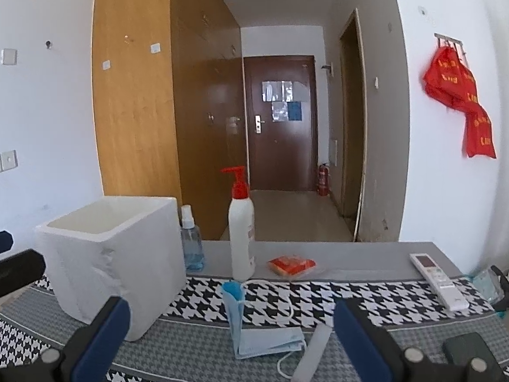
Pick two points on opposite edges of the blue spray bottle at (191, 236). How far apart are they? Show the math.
Actual size ~ 13.2 cm
Opposite edges: (187, 204), (196, 271)
Size in pixels = sqrt((196 - 187)**2 + (271 - 204)**2) = 68 px
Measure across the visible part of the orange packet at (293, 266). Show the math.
Actual size ~ 8.4 cm
Opposite edges: (268, 265), (313, 267)
Size in pixels = sqrt((313 - 268)**2 + (267 - 265)**2) = 45 px
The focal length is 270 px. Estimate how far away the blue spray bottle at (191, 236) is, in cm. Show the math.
Depth = focal length * actual size / size in pixels = 270 * 13.2 / 68 = 52.4 cm
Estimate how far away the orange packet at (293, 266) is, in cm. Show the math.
Depth = focal length * actual size / size in pixels = 270 * 8.4 / 45 = 50.4 cm
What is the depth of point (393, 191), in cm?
134.6
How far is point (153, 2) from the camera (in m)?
1.130
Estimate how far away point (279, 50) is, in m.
3.177
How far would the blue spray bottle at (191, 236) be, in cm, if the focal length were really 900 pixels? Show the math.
Depth = focal length * actual size / size in pixels = 900 * 13.2 / 68 = 174.7 cm
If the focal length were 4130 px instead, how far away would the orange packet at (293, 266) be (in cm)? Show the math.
Depth = focal length * actual size / size in pixels = 4130 * 8.4 / 45 = 770.9 cm
